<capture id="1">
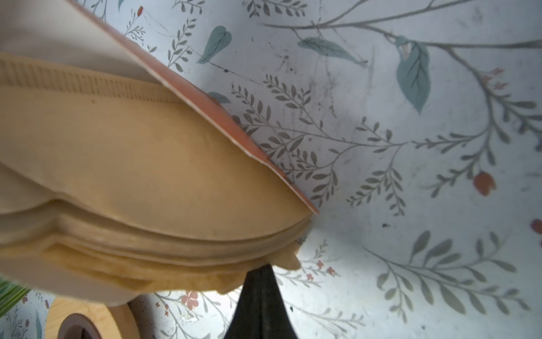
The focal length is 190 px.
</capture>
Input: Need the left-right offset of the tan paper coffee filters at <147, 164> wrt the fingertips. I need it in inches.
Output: 1.6 to the left
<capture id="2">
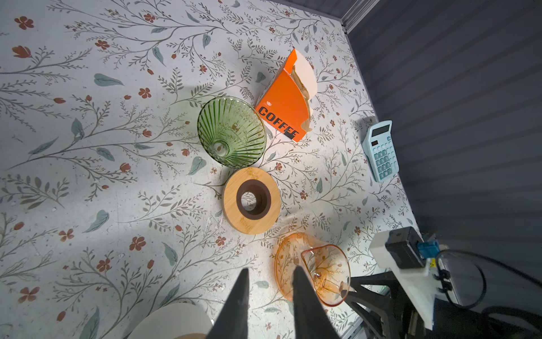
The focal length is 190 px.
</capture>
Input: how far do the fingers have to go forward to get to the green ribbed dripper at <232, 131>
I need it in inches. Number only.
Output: 9.3
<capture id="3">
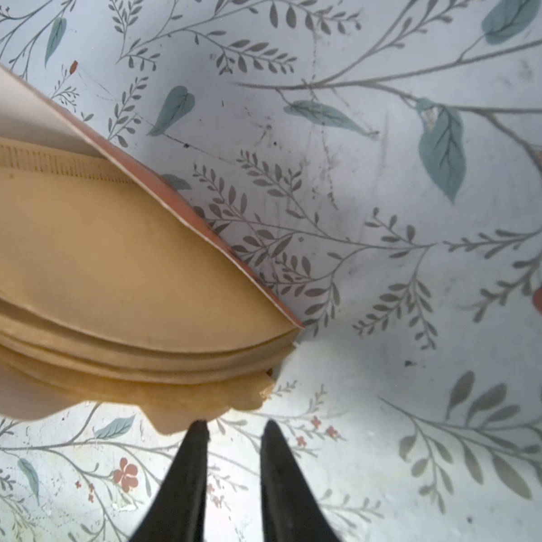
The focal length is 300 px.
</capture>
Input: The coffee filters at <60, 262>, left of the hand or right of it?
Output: left
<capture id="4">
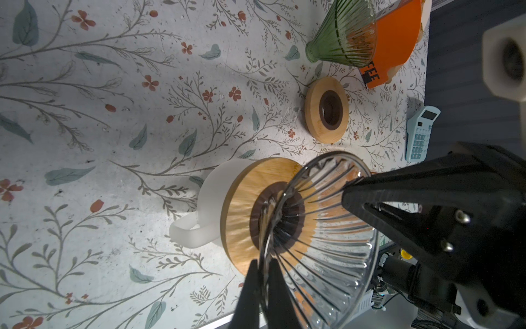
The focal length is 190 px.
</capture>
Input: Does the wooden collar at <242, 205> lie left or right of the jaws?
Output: left
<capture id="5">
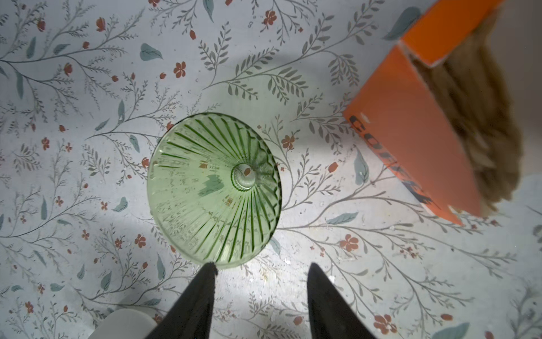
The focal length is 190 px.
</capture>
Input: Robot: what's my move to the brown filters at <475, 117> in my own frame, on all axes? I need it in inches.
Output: 3.0 to the right, then 2.8 up, then 0.2 forward
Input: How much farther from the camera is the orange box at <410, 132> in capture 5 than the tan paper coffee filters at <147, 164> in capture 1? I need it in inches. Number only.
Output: 0.8
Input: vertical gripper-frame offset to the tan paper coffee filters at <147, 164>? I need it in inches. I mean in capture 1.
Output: 2.2 up
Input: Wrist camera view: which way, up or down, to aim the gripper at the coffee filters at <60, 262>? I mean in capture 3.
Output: up
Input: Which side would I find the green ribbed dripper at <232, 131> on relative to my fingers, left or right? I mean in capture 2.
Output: left
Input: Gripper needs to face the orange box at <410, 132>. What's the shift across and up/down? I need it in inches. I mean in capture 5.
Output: 2.9 to the right, then 2.3 up
